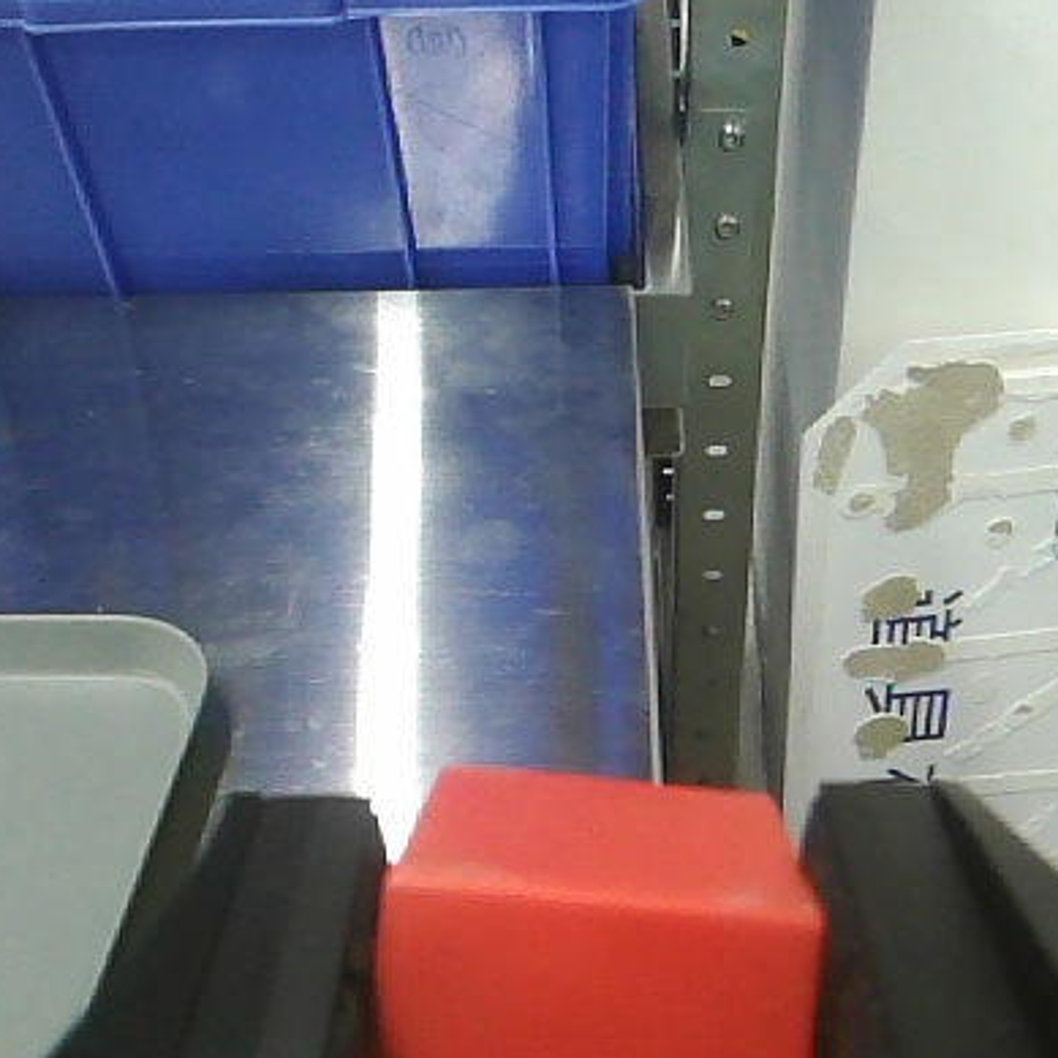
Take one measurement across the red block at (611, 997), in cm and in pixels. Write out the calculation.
True size ≈ 3.1 cm
Endpoints: (377, 987), (814, 1007)
Size in the image = √((814 - 377)² + (1007 - 987)²) = 437 px
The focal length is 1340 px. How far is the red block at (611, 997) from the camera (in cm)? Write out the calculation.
Distance = focal length · true size / size in the image = 1340 · 3.1 / 437 = 9.5 cm
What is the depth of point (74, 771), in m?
0.377
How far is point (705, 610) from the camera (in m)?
0.910
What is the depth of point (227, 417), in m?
0.529
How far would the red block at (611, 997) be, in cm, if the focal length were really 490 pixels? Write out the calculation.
Distance = focal length · true size / size in the image = 490 · 3.1 / 437 = 3.5 cm
